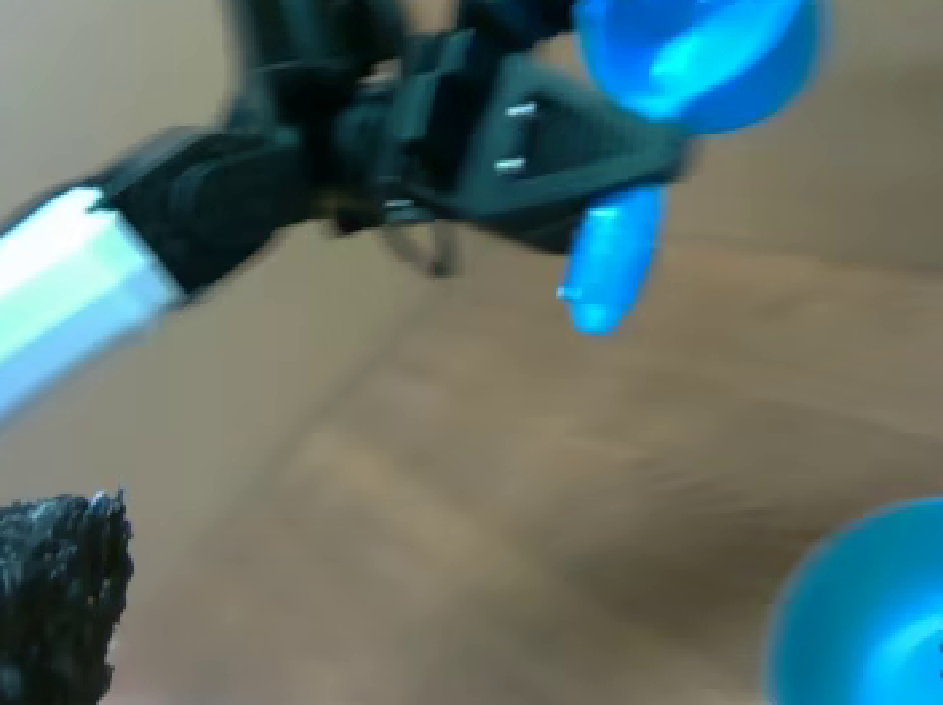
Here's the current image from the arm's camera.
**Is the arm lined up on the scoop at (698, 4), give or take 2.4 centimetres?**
no

